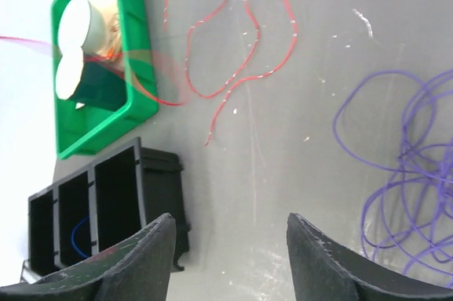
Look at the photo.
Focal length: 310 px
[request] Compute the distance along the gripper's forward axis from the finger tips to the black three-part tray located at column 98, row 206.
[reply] 17.6 centimeters
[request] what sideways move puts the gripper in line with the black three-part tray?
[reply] Left by 20.0 centimeters
